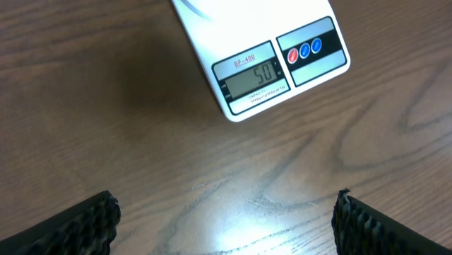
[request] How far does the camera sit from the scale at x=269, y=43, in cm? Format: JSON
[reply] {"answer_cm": 23.2}
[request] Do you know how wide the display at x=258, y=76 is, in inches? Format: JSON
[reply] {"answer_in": 0.8}
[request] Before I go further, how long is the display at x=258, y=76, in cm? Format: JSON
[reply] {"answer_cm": 5.0}
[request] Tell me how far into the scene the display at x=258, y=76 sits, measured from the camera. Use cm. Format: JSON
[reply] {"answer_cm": 23.1}
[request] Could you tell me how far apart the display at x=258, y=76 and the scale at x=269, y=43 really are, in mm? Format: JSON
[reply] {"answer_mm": 36}
